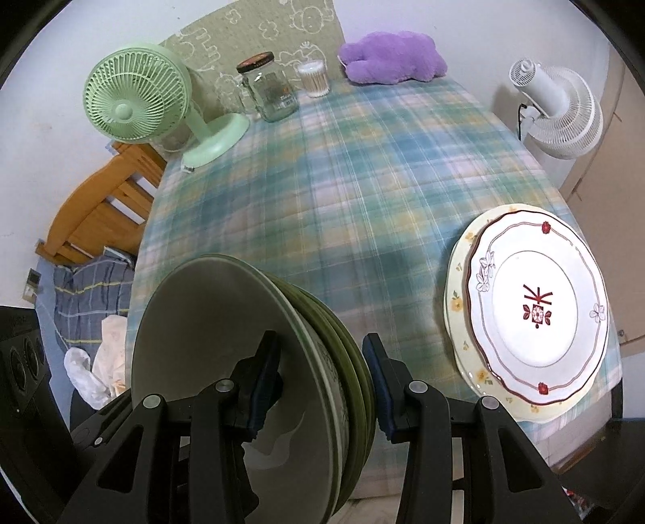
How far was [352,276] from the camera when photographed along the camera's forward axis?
25.2 cm

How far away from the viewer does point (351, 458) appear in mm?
69

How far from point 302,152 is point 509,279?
1.070ft

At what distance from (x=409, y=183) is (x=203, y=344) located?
27.8 cm

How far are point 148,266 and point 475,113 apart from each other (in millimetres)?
629

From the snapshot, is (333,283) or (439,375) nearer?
(439,375)

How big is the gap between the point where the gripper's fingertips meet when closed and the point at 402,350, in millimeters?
114

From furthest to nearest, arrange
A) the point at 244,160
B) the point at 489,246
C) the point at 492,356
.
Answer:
the point at 244,160 > the point at 489,246 > the point at 492,356

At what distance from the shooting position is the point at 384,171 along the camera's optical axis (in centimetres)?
29.4

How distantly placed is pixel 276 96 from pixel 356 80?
0.560 ft

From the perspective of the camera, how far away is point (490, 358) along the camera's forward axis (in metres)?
0.14

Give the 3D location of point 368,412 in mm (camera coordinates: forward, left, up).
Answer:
(82, -18, -51)

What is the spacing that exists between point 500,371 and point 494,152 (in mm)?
305

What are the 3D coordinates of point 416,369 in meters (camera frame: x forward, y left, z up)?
(0.201, -0.086, -0.084)

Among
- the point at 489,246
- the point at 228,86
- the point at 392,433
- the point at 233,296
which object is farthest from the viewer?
the point at 228,86

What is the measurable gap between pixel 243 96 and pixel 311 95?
6.64 inches

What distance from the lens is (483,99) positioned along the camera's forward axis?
0.47 m

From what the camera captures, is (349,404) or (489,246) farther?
(489,246)

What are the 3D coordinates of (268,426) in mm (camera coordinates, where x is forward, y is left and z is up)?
(118, 29, -83)

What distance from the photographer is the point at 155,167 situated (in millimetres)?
523

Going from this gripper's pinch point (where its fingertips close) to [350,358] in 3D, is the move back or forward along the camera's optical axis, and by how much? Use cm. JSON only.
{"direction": "back", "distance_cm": 3.7}

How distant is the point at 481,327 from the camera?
6.09 inches

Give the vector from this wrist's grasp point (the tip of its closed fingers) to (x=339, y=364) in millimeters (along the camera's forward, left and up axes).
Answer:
(-43, -6, 4)

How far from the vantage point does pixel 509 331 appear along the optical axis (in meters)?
0.17

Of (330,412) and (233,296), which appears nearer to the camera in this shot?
(330,412)

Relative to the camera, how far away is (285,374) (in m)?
0.12

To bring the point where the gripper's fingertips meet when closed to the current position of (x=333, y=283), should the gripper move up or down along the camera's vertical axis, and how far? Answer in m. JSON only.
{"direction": "up", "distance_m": 0.028}
